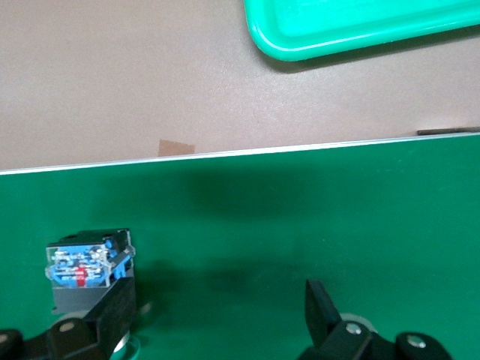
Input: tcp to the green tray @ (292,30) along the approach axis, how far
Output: around 6.7 cm
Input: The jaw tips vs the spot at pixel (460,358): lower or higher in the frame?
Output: higher
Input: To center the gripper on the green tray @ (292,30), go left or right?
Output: right
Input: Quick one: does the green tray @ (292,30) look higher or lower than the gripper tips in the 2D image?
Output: higher
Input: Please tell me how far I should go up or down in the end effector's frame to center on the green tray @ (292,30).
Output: 16.4 cm up
